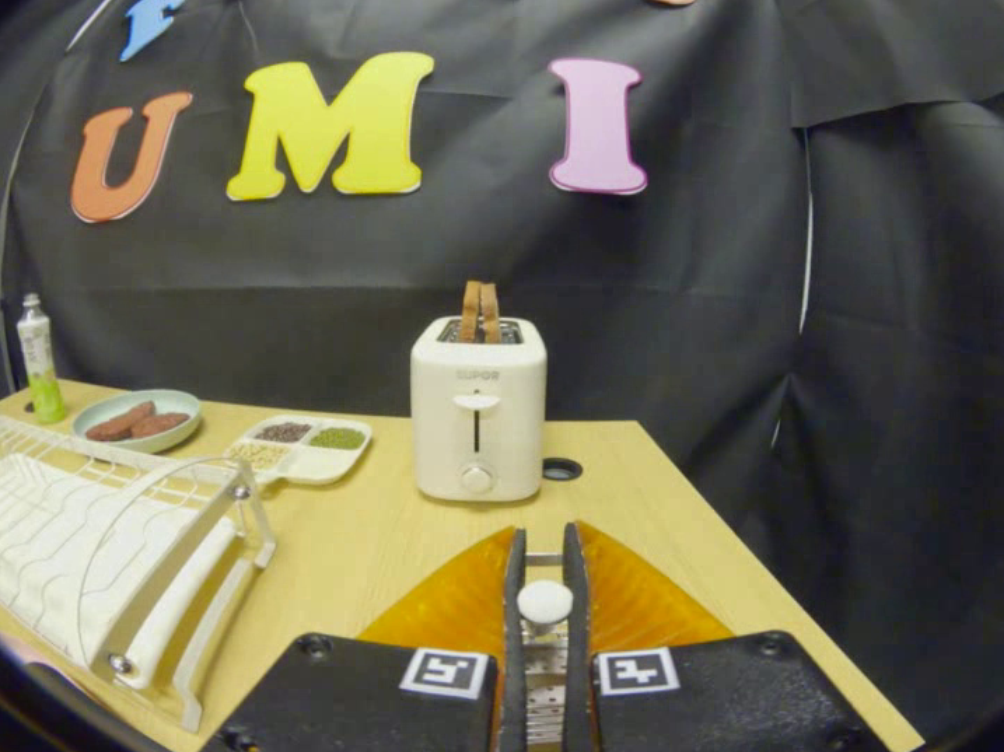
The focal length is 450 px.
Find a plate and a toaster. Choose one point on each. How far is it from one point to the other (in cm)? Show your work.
Plate: at (171, 399), depth ≈ 51.1 cm
Toaster: at (475, 381), depth ≈ 36.2 cm
Gap in the image plane ≈ 52.8 cm
Depth gap = 51.1 - 36.2 = 14.9 cm
Straight-line distance = √(gap in the image plane² + depth gap²) = √(52.8² + 14.9²) = 54.9 cm
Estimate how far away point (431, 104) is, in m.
0.62
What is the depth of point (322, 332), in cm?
65.4
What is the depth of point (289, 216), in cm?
60.8
